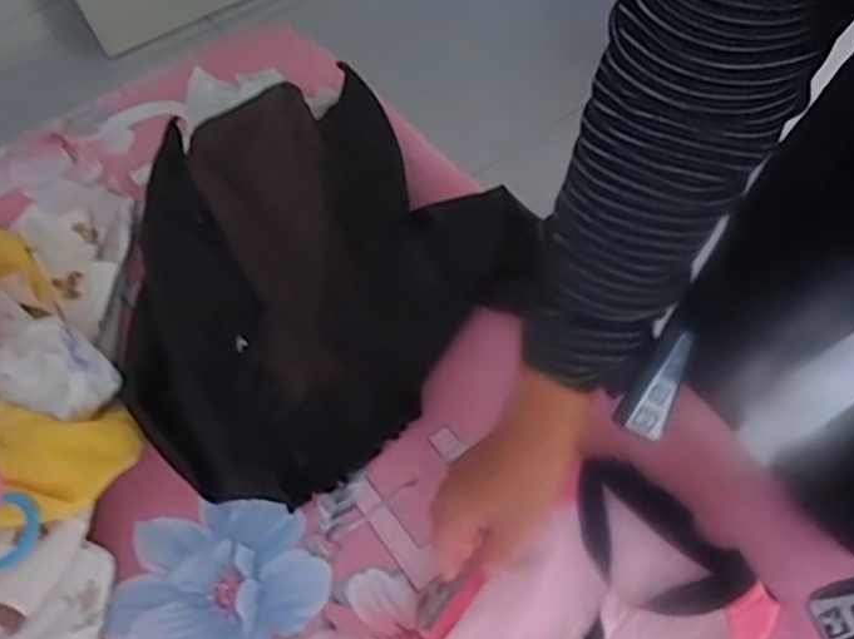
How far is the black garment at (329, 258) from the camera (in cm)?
62.1
